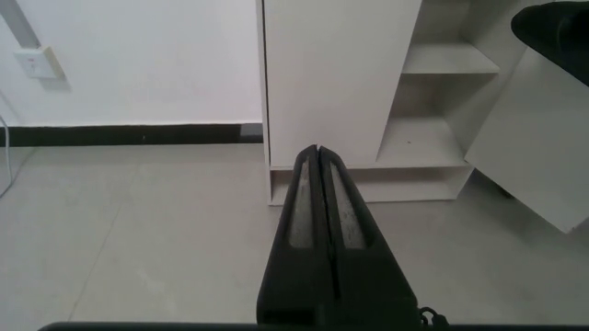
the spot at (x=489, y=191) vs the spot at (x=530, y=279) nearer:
The spot at (x=530, y=279).
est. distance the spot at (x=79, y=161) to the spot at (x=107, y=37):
31.9 centimeters.
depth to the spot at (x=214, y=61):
66.0 centimeters.
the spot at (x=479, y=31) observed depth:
56.1 centimeters.
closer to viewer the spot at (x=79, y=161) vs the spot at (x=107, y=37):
The spot at (x=107, y=37).
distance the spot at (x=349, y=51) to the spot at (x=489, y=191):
54.6 centimeters.
